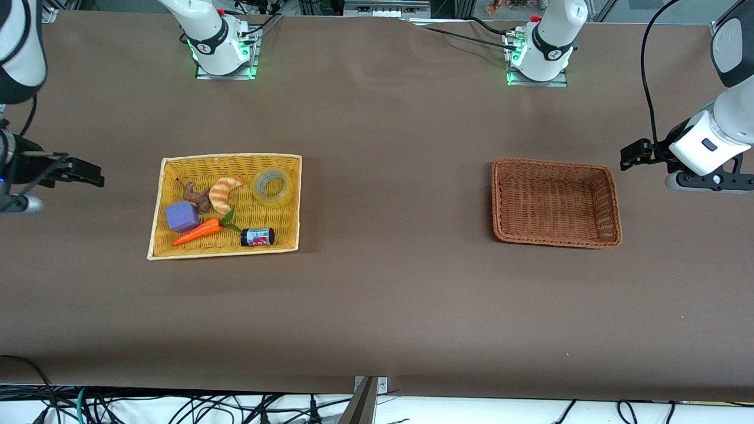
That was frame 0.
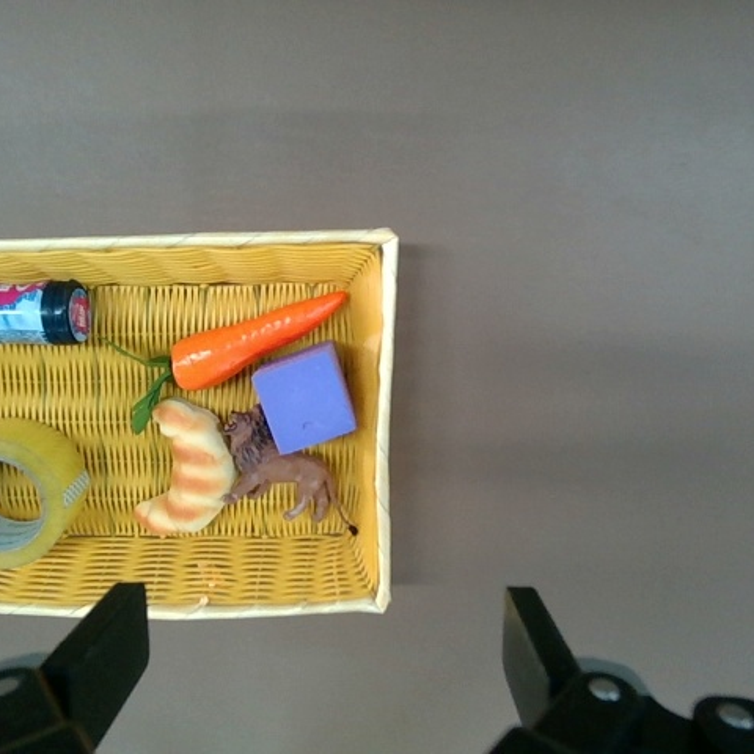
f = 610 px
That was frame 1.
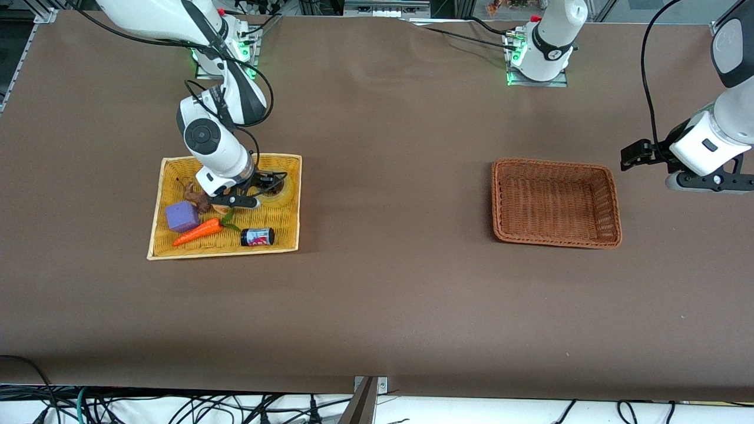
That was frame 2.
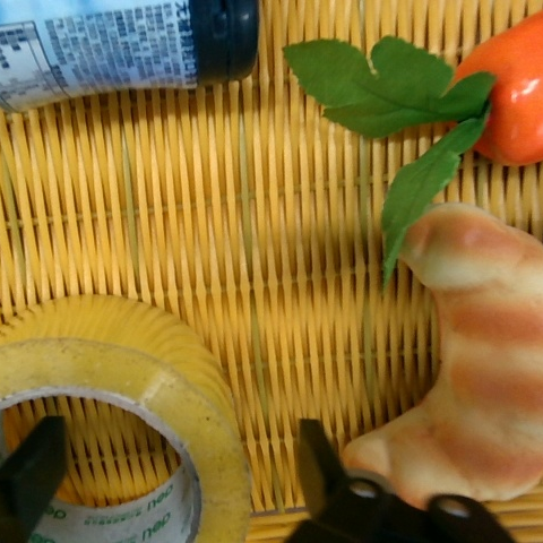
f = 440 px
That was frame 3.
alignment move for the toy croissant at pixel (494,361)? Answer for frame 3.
About 10.2 centimetres right and 3.3 centimetres up.
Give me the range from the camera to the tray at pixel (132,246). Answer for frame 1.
40.3 centimetres from the camera.
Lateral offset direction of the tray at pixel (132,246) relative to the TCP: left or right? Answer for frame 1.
Pretty sure it's left.
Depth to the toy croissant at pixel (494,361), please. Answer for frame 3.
About 14.2 centimetres from the camera.
